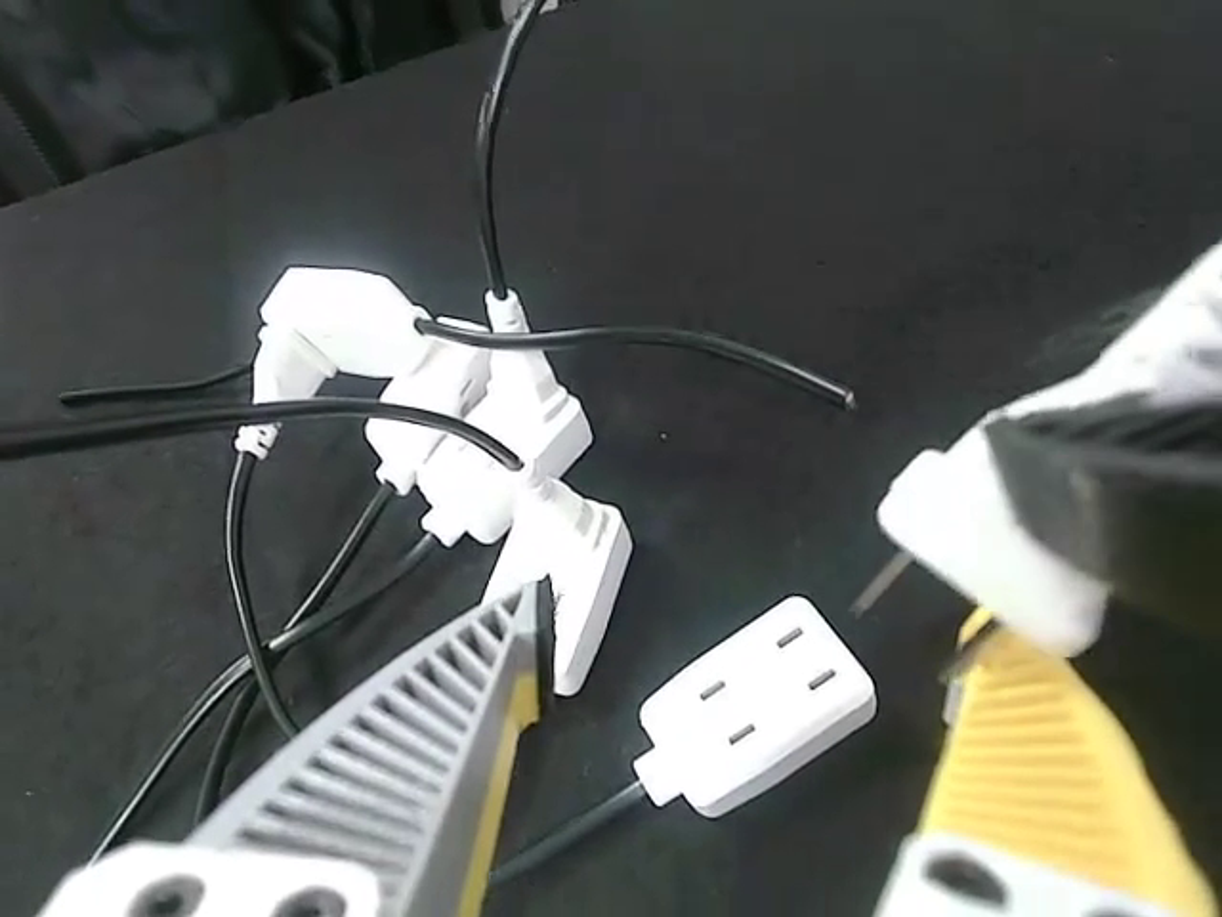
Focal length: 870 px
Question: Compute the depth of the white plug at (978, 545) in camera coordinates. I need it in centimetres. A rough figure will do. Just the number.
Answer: 10

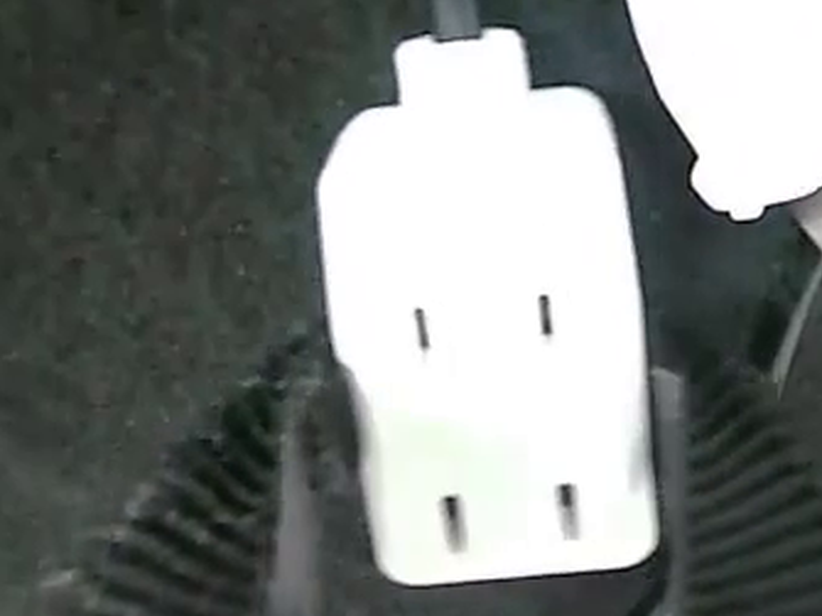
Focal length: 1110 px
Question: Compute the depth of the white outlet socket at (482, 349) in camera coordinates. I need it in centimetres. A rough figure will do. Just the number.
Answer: 10

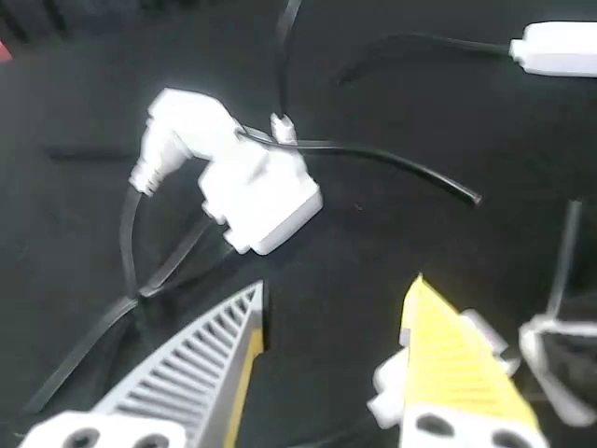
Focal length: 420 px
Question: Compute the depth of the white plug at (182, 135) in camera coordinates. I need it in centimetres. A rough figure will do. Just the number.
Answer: 24

